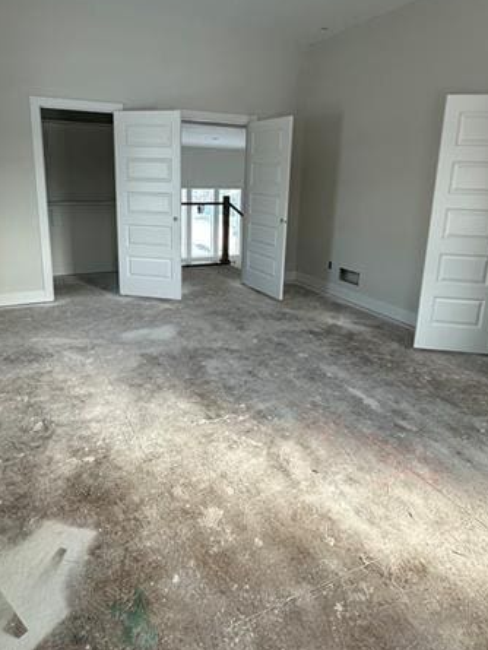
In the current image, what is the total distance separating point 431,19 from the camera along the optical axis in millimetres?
3609

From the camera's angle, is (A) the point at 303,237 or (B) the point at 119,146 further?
(A) the point at 303,237

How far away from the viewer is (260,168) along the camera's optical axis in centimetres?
489

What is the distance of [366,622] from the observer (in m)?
1.51

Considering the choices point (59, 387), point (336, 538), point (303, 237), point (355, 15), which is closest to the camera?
point (336, 538)

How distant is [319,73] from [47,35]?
3037mm

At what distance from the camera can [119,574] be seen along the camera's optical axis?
1606 millimetres

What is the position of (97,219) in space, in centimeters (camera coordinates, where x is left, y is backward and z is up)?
(208, -579, 152)

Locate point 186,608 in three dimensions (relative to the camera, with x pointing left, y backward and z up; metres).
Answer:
(0.20, -1.51, -0.93)

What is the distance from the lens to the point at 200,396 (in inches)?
111

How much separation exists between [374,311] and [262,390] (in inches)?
88.9

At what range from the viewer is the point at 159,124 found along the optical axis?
13.9ft

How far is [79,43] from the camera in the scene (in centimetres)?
397

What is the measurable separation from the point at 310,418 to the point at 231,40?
4361mm

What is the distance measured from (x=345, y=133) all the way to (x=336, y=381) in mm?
3065

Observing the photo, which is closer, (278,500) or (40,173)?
(278,500)

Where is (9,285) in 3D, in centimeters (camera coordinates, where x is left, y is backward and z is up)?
(248, -435, 44)

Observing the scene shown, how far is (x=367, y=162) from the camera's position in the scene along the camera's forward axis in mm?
4482

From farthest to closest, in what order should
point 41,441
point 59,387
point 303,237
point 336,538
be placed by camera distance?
point 303,237 → point 59,387 → point 41,441 → point 336,538

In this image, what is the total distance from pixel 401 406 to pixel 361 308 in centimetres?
216

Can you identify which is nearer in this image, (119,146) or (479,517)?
(479,517)

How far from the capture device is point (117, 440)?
2.32 meters

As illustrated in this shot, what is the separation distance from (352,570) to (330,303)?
3.56 metres
